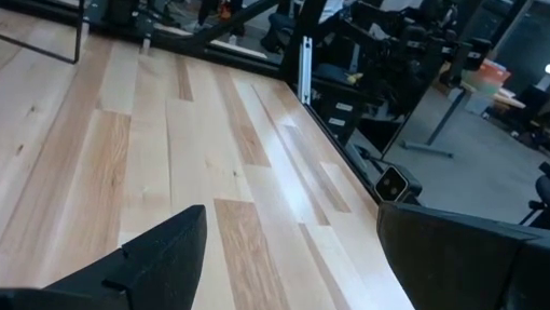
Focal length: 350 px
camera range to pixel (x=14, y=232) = 24.2 cm
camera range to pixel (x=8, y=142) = 31.4 cm
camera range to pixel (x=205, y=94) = 59.6 cm
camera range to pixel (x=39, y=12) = 60.4 cm
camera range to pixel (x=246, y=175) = 43.1 cm
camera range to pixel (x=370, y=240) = 41.7 cm
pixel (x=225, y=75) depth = 73.0 cm
